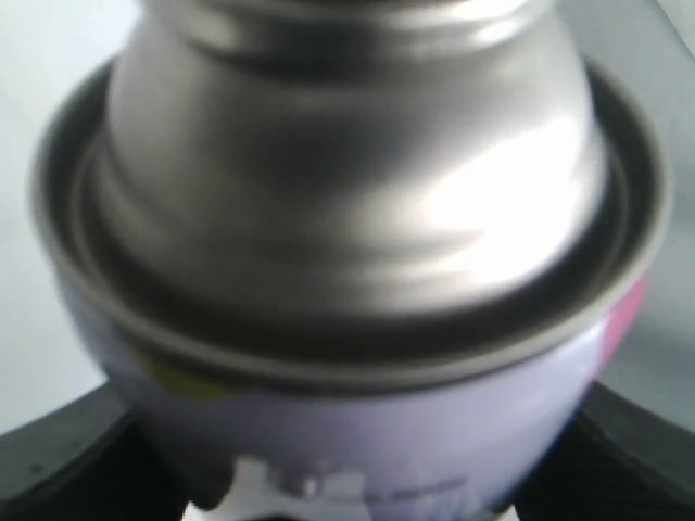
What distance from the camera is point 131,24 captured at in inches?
8.14

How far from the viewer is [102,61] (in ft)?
0.66

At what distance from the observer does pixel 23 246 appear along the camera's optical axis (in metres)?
0.18

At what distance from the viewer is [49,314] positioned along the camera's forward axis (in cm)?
18.4

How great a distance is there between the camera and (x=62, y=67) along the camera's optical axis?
188 mm

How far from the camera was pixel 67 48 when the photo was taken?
7.44 inches

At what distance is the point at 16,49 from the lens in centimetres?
17.6

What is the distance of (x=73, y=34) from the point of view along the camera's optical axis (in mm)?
191

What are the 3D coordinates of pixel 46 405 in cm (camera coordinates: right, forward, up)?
(-10.2, 18.4, -5.7)

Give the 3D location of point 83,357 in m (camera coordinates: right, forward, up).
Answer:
(-0.094, 0.194, -0.043)

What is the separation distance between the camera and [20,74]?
0.18m

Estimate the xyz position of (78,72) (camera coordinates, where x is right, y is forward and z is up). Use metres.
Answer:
(-0.095, 0.193, 0.059)
